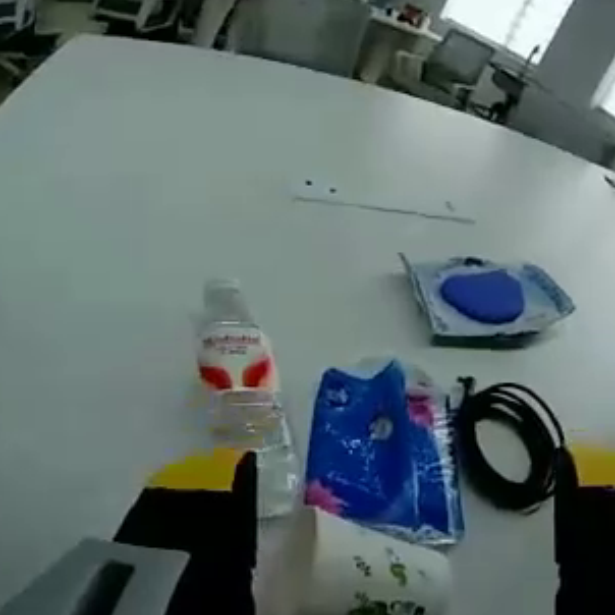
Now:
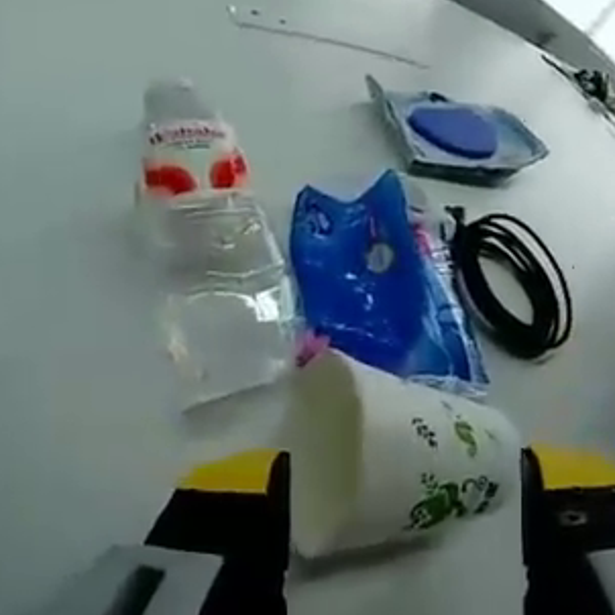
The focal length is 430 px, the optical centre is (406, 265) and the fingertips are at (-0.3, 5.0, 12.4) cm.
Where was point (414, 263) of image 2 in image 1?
[406, 437]
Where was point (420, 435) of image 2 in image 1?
[358, 568]
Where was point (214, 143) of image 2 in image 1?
[249, 349]
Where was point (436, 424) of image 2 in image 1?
[374, 562]
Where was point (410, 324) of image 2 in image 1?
[394, 485]
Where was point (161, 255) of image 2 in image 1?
[207, 418]
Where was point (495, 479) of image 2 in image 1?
[423, 604]
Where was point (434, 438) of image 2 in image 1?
[370, 571]
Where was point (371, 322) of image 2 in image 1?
[366, 480]
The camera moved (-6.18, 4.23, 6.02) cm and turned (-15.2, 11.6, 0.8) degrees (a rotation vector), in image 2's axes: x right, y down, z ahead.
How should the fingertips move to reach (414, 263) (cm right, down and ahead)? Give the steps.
Match in image 1: (406, 437)
Lens distortion: small
Without the rotation = (406, 437) rotated by (15.2, -11.6, -0.8) degrees = (322, 317)
Shift in x = 322 - 414 = -92 px
Pixels from centre = 322 - 406 = -84 px
Depth = (focal length * move right - pixels from centre * move ahead) / shift = (430 * (-6.18) - (-84) * 6.02) / (-92) = (-2657.4 - (-505.68)) / (-92) = -2151.72 / (-92) = 23.4 cm
Right of the camera = (x - centre x) * depth / focal length = (414 - 406) * 23.4 / 430 = 0.4 cm
Down from the camera = (y - centre y) * depth / focal length = (263 - 265) * 23.4 / 430 = -0.1 cm
Offset = (right, down, depth) - fingertips = (0.4, -0.1, 23.4) - (-0.3, 5.0, 12.4) = (0.7, -5.1, 11.0) cm
Would closing now pinch that exact spot? no
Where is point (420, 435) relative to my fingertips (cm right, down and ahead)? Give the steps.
Match in image 1: (358, 568)
Lens distortion: large, but it has little effect on this depth
Without the rotation = (358, 568) rotated by (15.2, -11.6, -0.8) degrees = (282, 430)
Shift in x = 282 - 420 = -138 px
Pixels from centre = 282 - 406 = -124 px
Depth = (focal length * move right - pixels from centre * move ahead) / shift = (430 * (-6.18) - (-124) * 6.02) / (-138) = (-2657.4 - (-746.48)) / (-138) = -1910.92 / (-138) = 13.8 cm
Right of the camera ≈ 0.5 cm
Down from the camera ≈ 5.8 cm
Offset = (right, down, depth) - fingertips = (0.5, 5.8, 13.8) - (-0.3, 5.0, 12.4) = (0.8, 0.8, 1.4) cm
Would closing now pinch that exact spot? maybe
